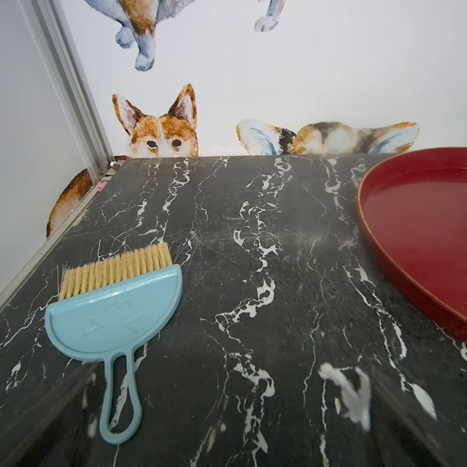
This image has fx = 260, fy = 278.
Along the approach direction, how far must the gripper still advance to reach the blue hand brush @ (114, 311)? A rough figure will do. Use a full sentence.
In the gripper's forward direction, the gap from the tips to the blue hand brush @ (114, 311) measures 10 centimetres.
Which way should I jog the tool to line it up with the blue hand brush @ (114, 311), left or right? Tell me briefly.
The blue hand brush @ (114, 311) lies to the gripper's left.
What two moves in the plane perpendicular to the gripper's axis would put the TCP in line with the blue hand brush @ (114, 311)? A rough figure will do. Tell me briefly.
Move 10 centimetres left and 7 centimetres down.
